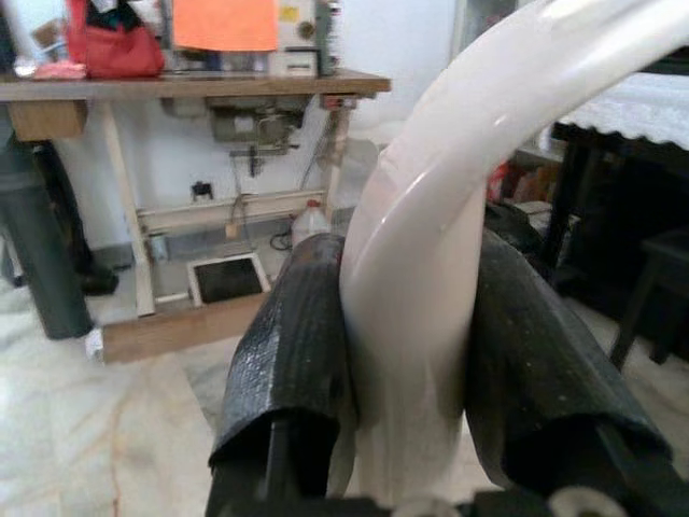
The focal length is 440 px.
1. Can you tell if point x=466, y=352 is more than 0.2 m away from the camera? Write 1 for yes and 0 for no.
0
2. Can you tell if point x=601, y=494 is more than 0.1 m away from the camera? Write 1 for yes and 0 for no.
0
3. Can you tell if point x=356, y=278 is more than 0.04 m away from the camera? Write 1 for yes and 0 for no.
1
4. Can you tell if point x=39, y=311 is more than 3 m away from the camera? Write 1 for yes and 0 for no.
0
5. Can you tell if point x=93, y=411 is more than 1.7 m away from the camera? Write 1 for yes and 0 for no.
0
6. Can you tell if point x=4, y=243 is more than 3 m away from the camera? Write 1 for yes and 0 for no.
0
